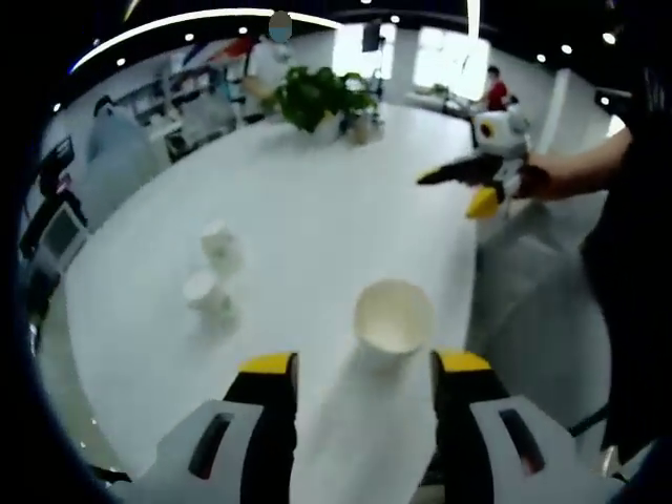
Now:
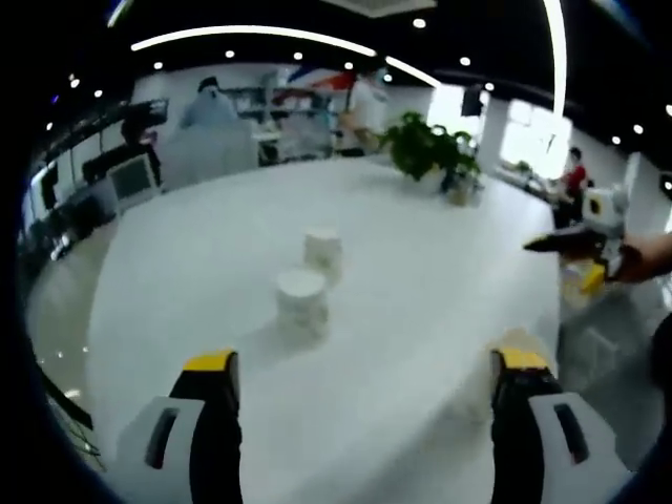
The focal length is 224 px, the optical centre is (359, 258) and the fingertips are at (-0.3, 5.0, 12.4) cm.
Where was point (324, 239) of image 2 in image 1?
[214, 234]
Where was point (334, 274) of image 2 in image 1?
[232, 263]
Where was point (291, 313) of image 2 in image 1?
[201, 313]
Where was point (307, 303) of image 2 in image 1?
[208, 302]
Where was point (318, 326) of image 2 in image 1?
[225, 318]
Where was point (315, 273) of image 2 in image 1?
[209, 271]
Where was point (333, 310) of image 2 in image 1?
[236, 299]
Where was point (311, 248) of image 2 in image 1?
[206, 245]
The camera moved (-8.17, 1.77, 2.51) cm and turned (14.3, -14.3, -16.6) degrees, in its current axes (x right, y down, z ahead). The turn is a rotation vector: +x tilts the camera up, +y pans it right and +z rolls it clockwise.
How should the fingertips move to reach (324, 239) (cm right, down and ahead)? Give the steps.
Match in image 1: (214, 234)
Lens distortion: too large to triangulate
Depth: about 29.5 cm
Right of the camera = (x - centre x) * depth / focal length = (324 - 359) * 29.5 / 224 = -4.6 cm
Down from the camera = (y - centre y) * depth / focal length = (239 - 258) * 29.5 / 224 = -2.5 cm
Offset = (right, down, depth) - fingertips = (-4.6, -2.5, 29.5) - (-0.3, 5.0, 12.4) = (-4.3, -7.5, 17.1) cm
If I closed now, would that point be between the fingertips? no
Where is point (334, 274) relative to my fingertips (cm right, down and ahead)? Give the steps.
Match in image 1: (232, 263)
Lens distortion: too large to triangulate
Depth: about 33.1 cm
Right of the camera = (x - centre x) * depth / focal length = (334 - 359) * 33.1 / 224 = -3.7 cm
Down from the camera = (y - centre y) * depth / focal length = (274 - 258) * 33.1 / 224 = 2.4 cm
Offset = (right, down, depth) - fingertips = (-3.7, 2.4, 33.1) - (-0.3, 5.0, 12.4) = (-3.4, -2.6, 20.7) cm
If I closed now, would that point be between the fingertips? no
